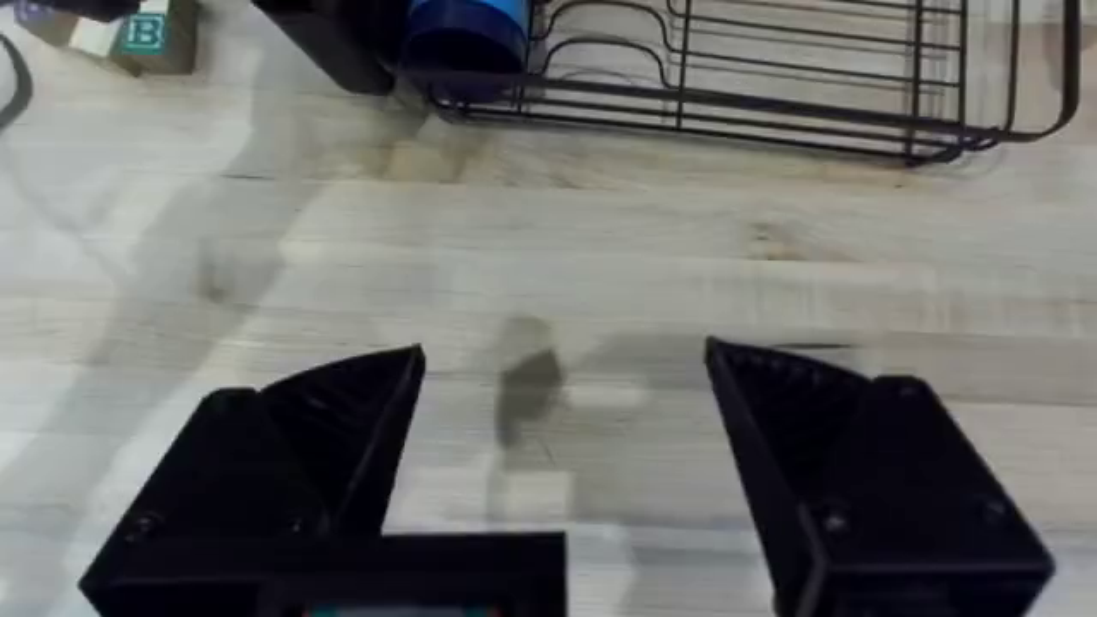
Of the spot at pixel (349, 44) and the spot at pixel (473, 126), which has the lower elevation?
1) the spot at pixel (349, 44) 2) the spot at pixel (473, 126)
2)
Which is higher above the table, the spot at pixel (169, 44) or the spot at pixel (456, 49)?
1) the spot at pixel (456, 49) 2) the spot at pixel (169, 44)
1)
